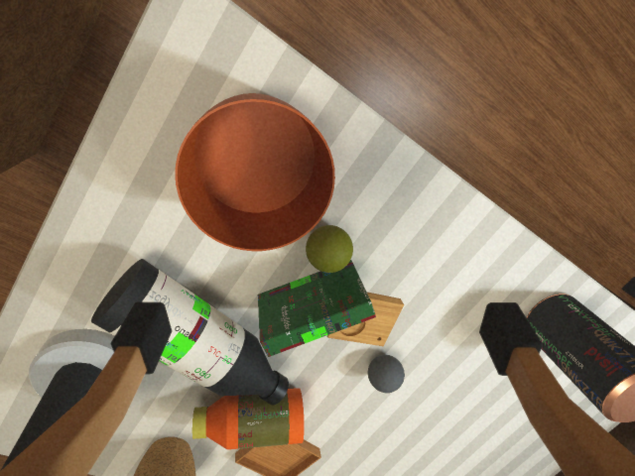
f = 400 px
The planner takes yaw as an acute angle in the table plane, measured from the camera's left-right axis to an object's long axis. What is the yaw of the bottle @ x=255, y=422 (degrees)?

5 degrees.

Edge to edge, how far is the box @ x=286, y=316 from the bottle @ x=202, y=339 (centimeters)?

1.8 centimetres.

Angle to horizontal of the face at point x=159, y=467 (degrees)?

84 degrees.

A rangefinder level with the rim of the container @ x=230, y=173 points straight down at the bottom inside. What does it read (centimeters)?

6.0 centimetres.

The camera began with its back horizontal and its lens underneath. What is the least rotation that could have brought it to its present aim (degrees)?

28 degrees.

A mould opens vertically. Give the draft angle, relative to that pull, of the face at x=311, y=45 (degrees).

90 degrees.

